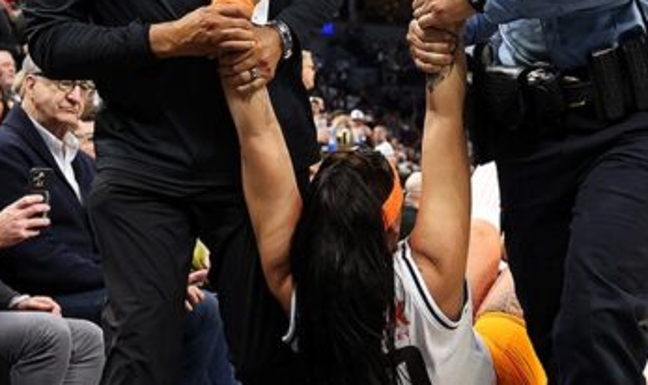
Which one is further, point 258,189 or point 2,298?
point 2,298

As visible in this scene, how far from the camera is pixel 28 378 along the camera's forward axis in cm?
409

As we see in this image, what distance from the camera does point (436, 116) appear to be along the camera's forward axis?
287 cm

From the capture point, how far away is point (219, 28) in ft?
8.81

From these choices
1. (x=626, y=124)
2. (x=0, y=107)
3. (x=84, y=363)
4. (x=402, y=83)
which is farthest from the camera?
(x=402, y=83)

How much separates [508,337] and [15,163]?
1.94 m

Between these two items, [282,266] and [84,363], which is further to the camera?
[84,363]

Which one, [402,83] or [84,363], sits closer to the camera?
[84,363]

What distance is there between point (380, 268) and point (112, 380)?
0.60m

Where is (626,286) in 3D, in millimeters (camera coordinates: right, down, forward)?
(574, 178, 2569)

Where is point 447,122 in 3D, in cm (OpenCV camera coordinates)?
(26, -15, 285)

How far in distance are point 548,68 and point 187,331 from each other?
7.49ft

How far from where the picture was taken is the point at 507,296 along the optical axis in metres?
3.93

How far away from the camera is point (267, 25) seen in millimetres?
2814

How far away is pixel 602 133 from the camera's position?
2.69 meters

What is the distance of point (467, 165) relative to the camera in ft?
9.57

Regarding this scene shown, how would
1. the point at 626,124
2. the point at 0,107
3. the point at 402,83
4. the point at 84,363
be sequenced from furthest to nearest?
the point at 402,83
the point at 0,107
the point at 84,363
the point at 626,124

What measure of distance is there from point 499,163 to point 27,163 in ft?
7.28

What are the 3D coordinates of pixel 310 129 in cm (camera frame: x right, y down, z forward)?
(-3, -14, 303)

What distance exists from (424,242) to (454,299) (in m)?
0.14

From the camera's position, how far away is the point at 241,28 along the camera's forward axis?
106 inches

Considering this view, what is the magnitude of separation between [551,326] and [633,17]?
67 centimetres

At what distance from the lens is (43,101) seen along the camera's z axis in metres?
4.66
